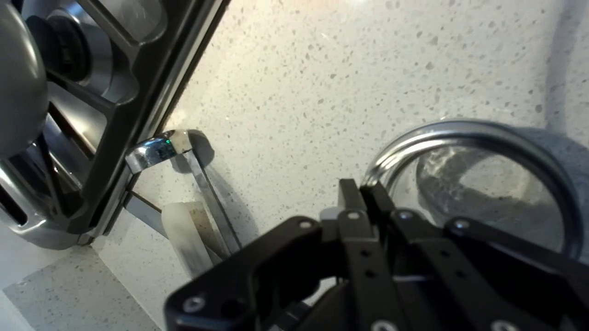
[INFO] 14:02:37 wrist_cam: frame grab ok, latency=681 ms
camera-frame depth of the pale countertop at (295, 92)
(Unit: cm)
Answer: The depth of the pale countertop at (295, 92) is 25.0 centimetres.
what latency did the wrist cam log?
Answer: 681 ms
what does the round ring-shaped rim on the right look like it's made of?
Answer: It looks like shiny metal.
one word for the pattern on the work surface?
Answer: Speckled
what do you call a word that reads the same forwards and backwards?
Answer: It's called a palindrome.
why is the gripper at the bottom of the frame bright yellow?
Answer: It isn't yellow, the gripper is black.
